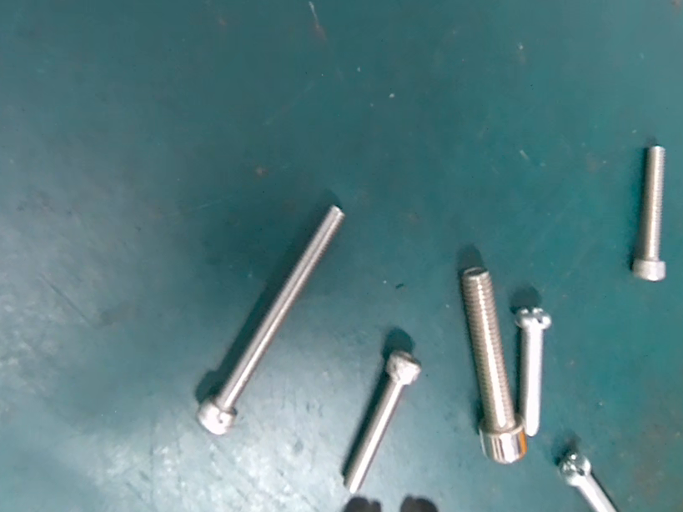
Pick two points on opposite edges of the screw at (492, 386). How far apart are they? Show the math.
True span ~ 4.9 cm
Edge pixels: (467, 269), (509, 463)
Apparent span = sqrt((509 - 467)**2 + (463 - 269)**2) = 198 px
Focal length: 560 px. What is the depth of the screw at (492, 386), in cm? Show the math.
Distance = focal length * true span / apparent span = 560 * 4.9 / 198 = 13.9 cm
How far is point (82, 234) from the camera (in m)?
0.117
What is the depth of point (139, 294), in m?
0.122
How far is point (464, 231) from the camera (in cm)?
14.3
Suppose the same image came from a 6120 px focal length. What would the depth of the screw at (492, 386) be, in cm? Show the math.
Distance = focal length * true span / apparent span = 6120 * 4.9 / 198 = 151.5 cm
